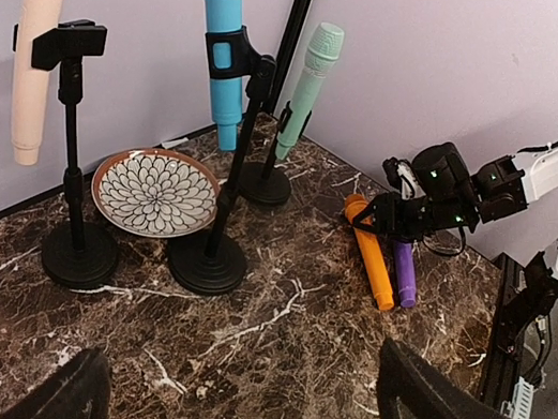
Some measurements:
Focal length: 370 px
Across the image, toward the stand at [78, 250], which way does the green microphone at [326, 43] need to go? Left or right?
Left.
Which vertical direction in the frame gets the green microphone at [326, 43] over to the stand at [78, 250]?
Down.
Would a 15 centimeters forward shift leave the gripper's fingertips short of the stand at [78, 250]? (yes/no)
Yes.
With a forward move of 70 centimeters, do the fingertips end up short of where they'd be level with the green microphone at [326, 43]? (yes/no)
No.
